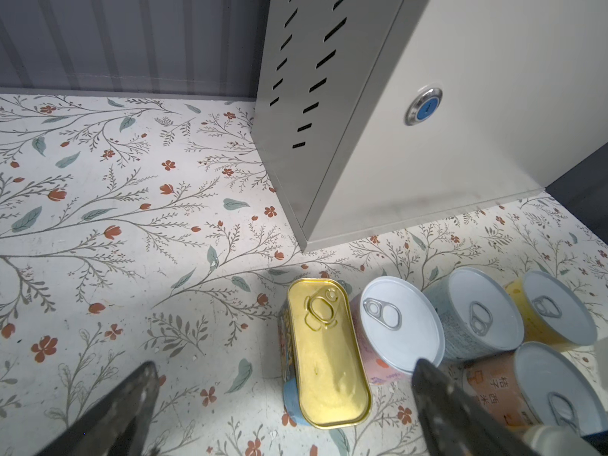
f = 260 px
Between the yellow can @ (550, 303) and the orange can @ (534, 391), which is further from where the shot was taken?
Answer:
That would be the yellow can.
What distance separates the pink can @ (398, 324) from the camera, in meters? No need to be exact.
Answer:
It's about 0.22 meters away.
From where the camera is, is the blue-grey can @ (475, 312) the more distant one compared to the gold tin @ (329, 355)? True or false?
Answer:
true
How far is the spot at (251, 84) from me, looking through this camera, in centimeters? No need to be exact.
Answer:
48 centimeters.
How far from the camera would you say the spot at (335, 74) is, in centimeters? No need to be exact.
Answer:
It's 20 centimeters away.
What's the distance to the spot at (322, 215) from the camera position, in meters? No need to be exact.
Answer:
0.25 meters from the camera.
